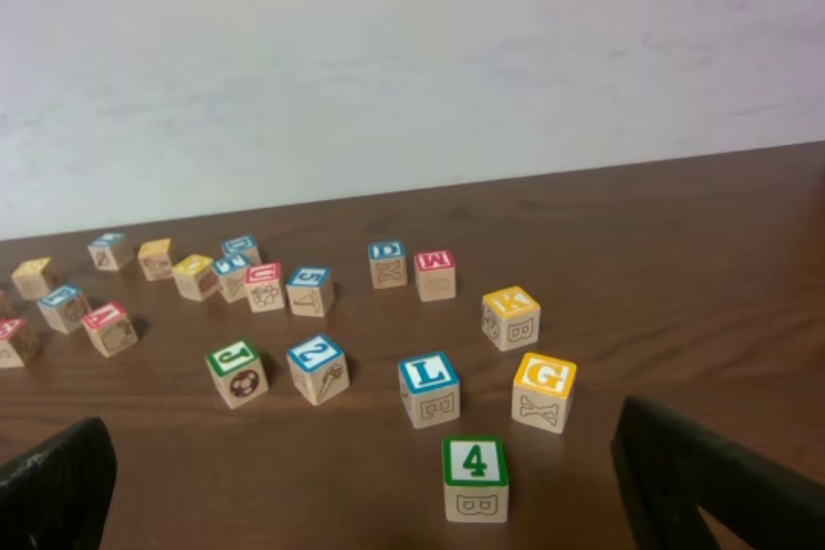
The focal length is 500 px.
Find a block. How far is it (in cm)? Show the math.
Position in the image: (547, 375)
Edge pixels: (534, 424), (551, 358)
Size in pixels = sqrt((551 - 534)**2 + (424 - 358)**2) = 68 px
Real size ~ 4.0 cm
Distance from the camera = focal length * real size / size in pixels = 500 * 4.0 / 68 = 29.4 cm
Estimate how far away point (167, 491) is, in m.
0.289
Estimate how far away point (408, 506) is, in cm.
26.2
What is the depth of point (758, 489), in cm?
6.2
